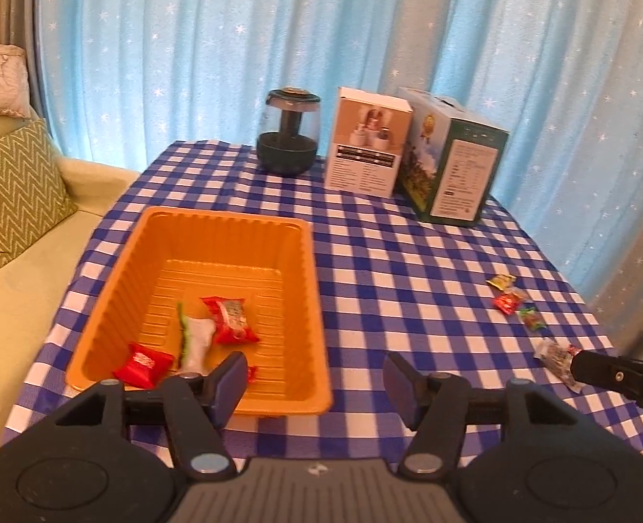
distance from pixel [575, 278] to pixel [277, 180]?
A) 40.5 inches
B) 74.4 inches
A
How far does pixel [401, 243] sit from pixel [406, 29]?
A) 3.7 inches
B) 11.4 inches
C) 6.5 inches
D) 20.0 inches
D
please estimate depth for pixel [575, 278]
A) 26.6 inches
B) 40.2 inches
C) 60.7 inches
B
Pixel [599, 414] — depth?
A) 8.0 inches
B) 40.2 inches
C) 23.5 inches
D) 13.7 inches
D
